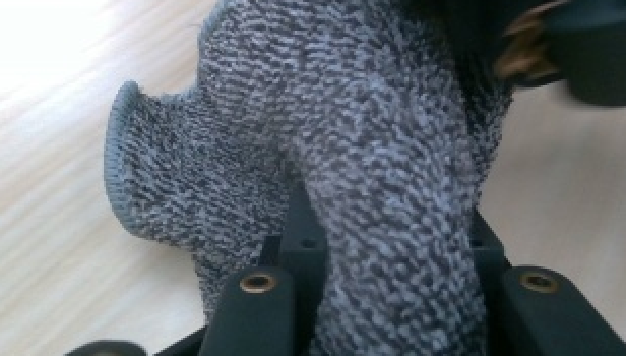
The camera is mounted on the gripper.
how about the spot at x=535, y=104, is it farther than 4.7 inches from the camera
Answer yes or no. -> yes
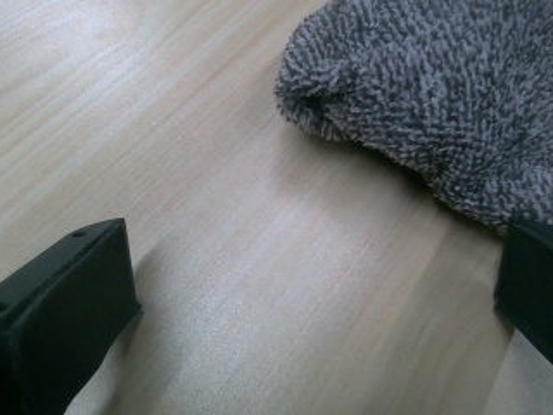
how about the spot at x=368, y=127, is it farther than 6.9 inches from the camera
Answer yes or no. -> no
